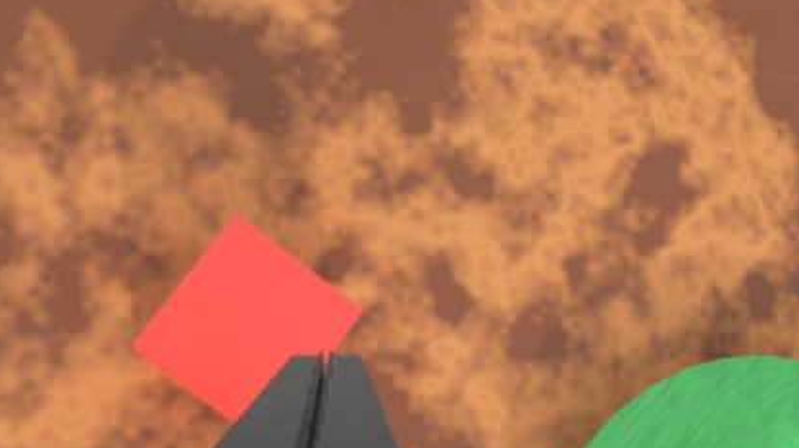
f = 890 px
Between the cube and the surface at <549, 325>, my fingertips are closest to the cube.
